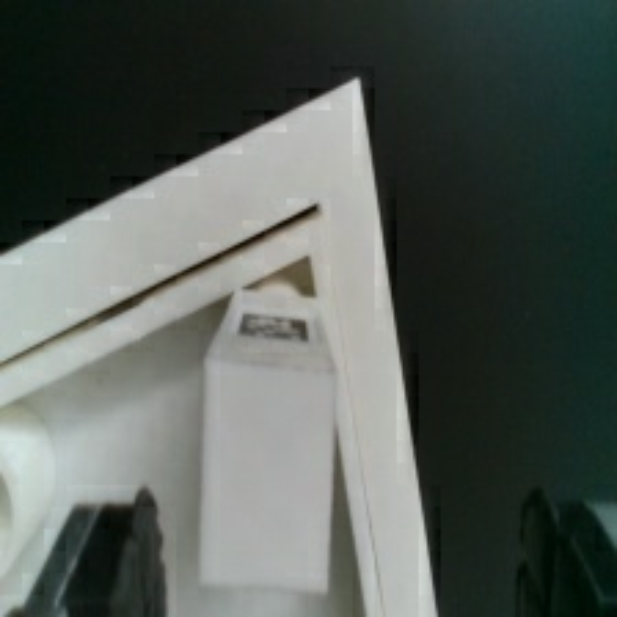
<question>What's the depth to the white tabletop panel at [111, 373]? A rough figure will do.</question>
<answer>7 in</answer>
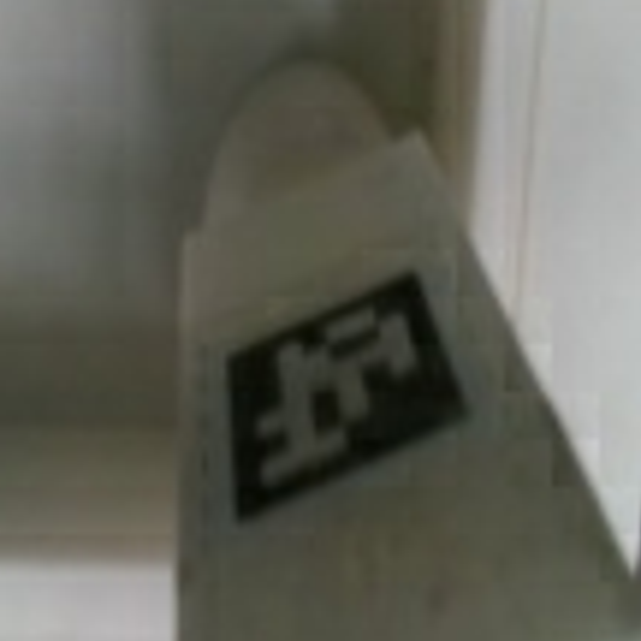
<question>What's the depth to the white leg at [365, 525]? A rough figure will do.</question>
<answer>3 in</answer>
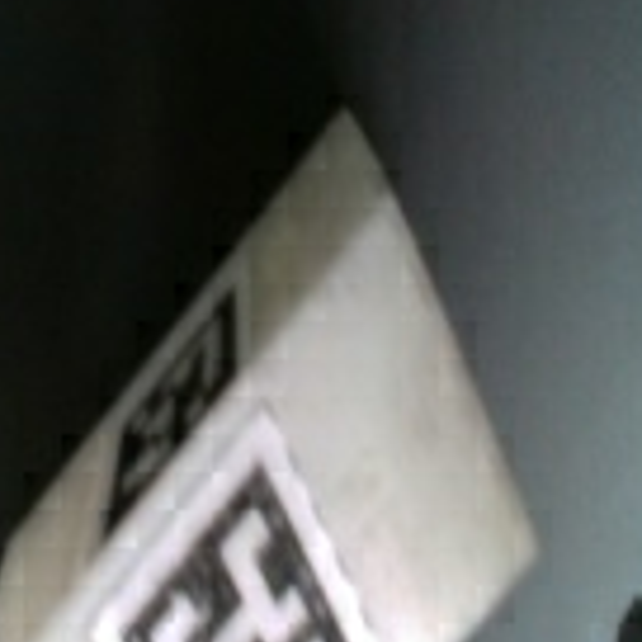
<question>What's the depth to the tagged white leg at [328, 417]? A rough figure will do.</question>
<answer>3 in</answer>
